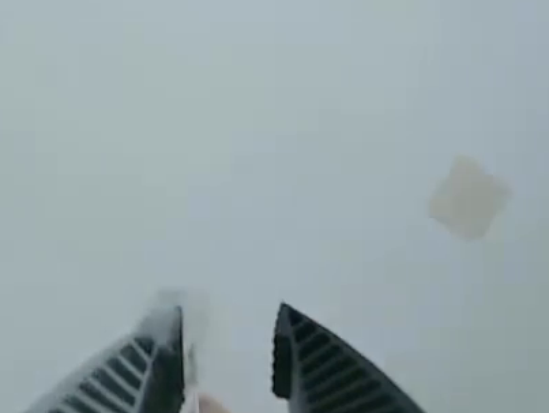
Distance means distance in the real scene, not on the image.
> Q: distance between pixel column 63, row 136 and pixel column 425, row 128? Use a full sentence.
The segment joining pixel column 63, row 136 and pixel column 425, row 128 has a length of 294 millimeters.
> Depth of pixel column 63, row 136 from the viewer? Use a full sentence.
From the viewpoint of this photo, pixel column 63, row 136 is 463 millimeters away.
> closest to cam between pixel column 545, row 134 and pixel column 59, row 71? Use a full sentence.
In the comparison between pixel column 545, row 134 and pixel column 59, row 71, the closer to the camera is pixel column 59, row 71.
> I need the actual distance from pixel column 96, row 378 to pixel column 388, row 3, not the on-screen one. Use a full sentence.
Pixel column 388, row 3 lies at a distance from pixel column 96, row 378 of about 472 millimeters.
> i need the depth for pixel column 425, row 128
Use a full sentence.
The camera is separated from pixel column 425, row 128 by 526 millimeters.
